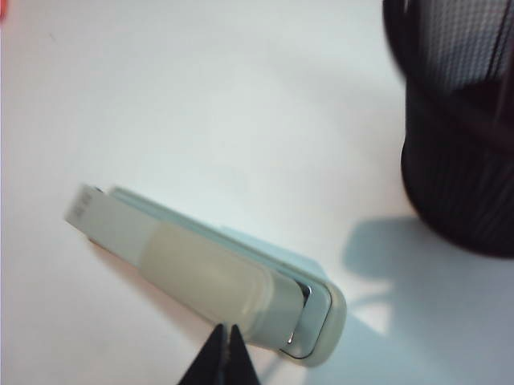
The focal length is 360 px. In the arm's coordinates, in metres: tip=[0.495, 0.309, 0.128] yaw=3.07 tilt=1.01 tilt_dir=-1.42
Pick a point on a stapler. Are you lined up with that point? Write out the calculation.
Stapler: pixel (286, 310)
Going straight down, the gripper lands at: (261, 338)
Gap right in the picture ≈ 0.007 m
Gap up in the picture ≈ 0.009 m
Picture right, in the arm's axes = (cos(yaw), sin(yaw)) = (cos(3.07), sin(3.07)) = (-0.997, 0.072)
Picture up, in the arm's axes = (-sin(yaw), cos(yaw)) = (-0.072, -0.997)
Move = gap right × picture right + gap up × picture up = 0.007 × (-0.997, 0.072) + 0.009 × (-0.072, -0.997) = (-0.008, -0.008) m
Target = tip + move = (0.495, 0.309) + (-0.008, -0.008) = (0.487, 0.301) m
Length of the move = √((-0.008)² + (-0.008)²) = 0.011 m
Lined up (within 0.02 m)? 0.011 < 0.02, so yes
